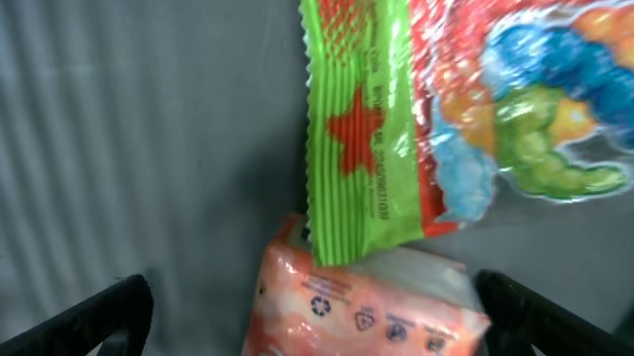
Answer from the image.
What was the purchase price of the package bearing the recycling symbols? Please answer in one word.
Unknown
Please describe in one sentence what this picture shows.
The picture shows a colourful packet with a green end bearing a red star, lying beside an orange-pink package with recycling symbols on a grey ridged surface, with dark gripper fingers visible at the lower edge.
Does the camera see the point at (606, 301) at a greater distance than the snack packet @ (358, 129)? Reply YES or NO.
YES.
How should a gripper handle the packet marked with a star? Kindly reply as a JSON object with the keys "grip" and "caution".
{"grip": "Close gently around the body of the packet", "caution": "Avoid squeezing hard or pulling at the sealed end, as the thin wrapper may tear"}
